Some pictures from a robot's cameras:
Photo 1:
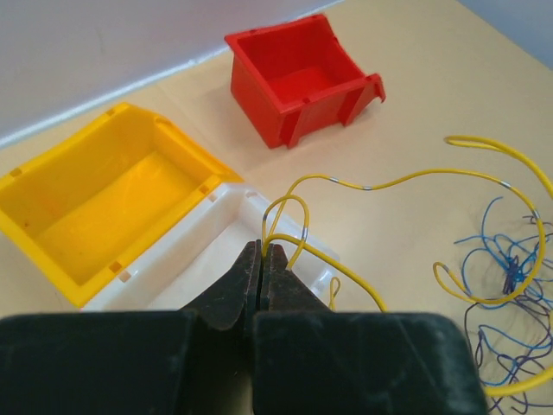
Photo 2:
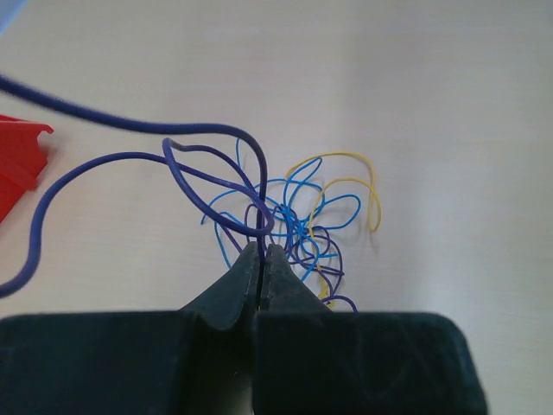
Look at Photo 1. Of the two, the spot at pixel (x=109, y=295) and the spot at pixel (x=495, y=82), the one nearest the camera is the spot at pixel (x=109, y=295).
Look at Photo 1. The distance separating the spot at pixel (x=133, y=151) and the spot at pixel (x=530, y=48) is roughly seventy-three centimetres.
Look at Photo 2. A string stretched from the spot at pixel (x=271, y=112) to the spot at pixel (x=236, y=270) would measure twenty-six centimetres.
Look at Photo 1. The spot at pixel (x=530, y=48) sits sixty-three centimetres from the camera.
